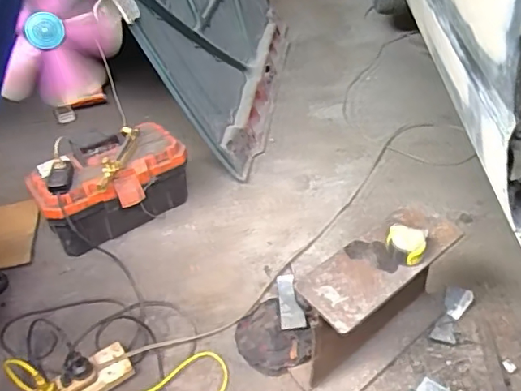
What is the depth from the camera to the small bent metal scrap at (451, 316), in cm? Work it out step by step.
Opposite edges: (462, 288), (442, 343)
Real span across the line of sight ~ 12.5 cm
Span in pixels = sqrt((462 - 442)**2 + (343 - 288)**2) = 59 px
Focal length ~ 520 px
Depth = focal length * real span / span in pixels = 520 * 12.5 / 59 = 110.2 cm
